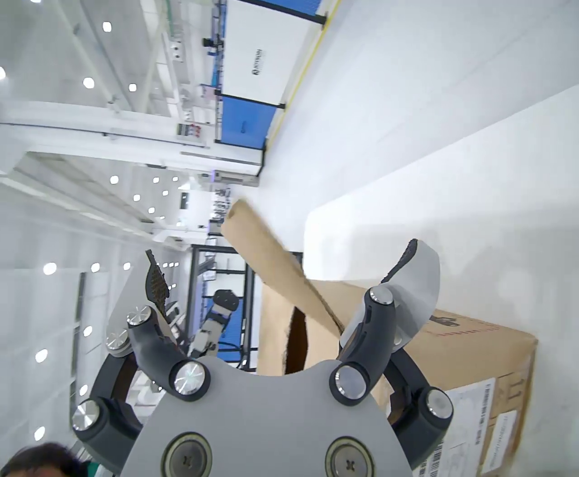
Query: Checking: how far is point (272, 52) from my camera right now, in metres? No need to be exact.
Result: 2.7 m
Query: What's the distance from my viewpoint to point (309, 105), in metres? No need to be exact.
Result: 2.6 m
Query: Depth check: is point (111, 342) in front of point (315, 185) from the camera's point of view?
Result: yes
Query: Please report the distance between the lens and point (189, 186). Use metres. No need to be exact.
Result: 5.6 m
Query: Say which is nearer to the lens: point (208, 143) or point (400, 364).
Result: point (400, 364)
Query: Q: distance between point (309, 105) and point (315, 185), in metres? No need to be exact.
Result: 1.1 m
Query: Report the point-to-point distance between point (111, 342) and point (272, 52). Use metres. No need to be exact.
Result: 3.5 m
